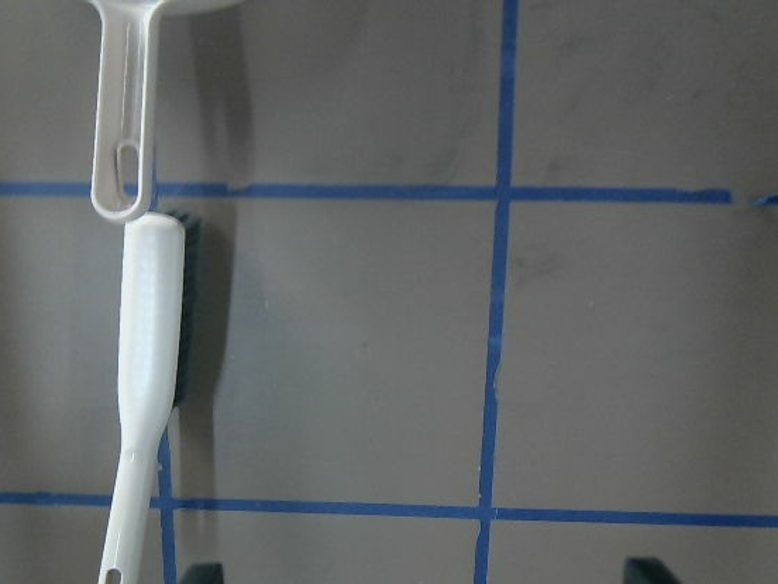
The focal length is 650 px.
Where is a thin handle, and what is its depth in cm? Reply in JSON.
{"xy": [123, 137], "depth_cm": 39.0}
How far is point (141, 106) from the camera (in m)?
0.382
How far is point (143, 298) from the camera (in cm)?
41.4
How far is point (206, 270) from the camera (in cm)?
46.5
